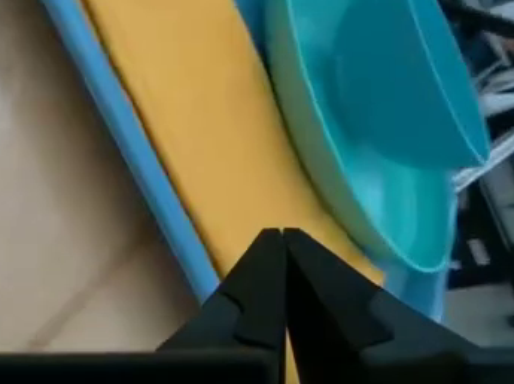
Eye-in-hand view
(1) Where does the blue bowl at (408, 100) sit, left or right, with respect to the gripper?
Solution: right
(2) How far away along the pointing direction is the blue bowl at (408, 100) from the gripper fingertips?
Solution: 0.180 meters
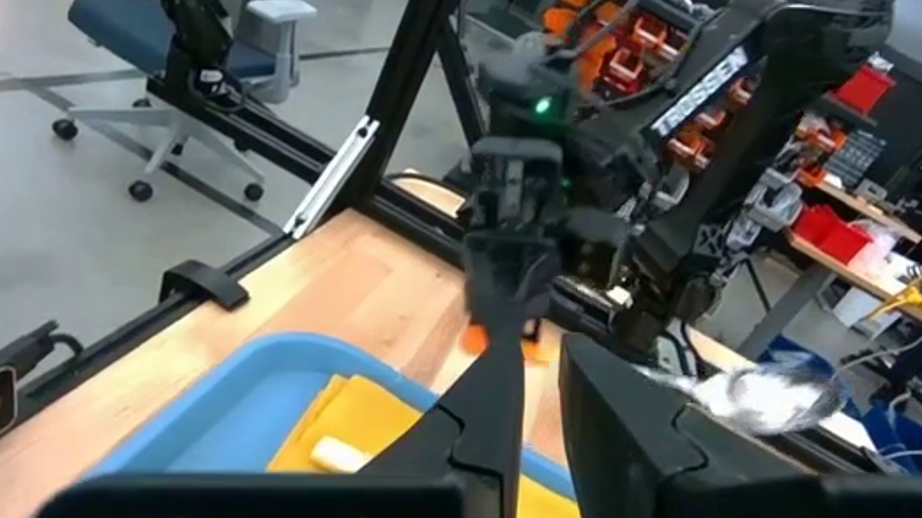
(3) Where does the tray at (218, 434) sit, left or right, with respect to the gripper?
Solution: left
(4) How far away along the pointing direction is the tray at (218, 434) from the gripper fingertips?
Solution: 0.194 meters
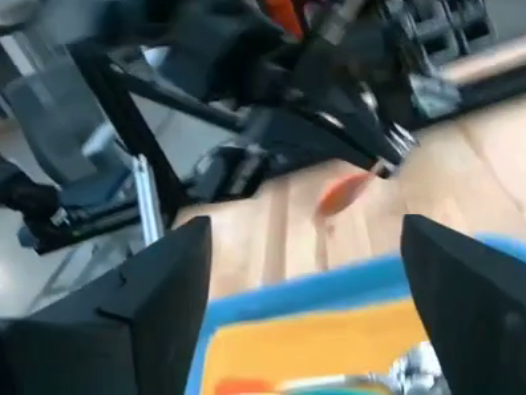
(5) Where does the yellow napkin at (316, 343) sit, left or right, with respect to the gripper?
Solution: right
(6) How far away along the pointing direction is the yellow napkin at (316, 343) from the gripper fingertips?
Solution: 0.179 meters
